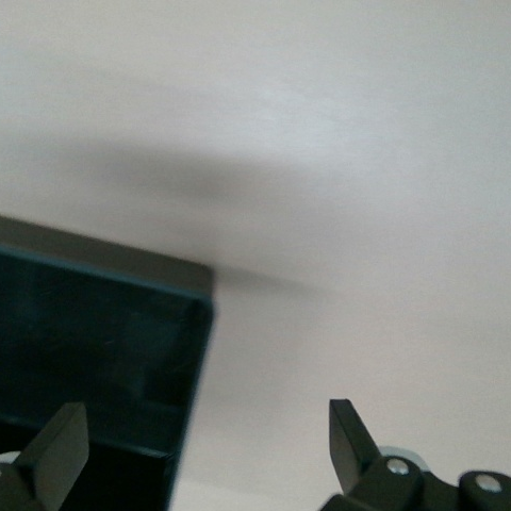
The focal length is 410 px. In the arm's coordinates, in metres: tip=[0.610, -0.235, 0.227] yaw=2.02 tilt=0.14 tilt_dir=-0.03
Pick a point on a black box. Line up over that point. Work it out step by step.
Black box: pixel (21, 318)
Going straight down, the gripper lands at: (238, 261)
Gap right in the picture ≈ -0.220 m
Gap up in the picture ≈ -0.060 m
Picture right, in the arm's axes = (cos(yaw), sin(yaw)) = (cos(2.02), sin(2.02)) = (-0.434, 0.901)
Picture up, in the arm's axes = (-sin(yaw), cos(yaw)) = (-0.901, -0.434)
Move = gap right × picture right + gap up × picture up = -0.220 × (-0.434, 0.901) + (-0.060) × (-0.901, -0.434) = (0.150, -0.172) m
New position = tip + move = (0.610, -0.235) + (0.150, -0.172) = (0.760, -0.407) m
Length of the move = √(0.150² + (-0.172)²) = 0.228 m
Lined up before the move (within 0.02 m)? 0.228 ≥ 0.02, so no
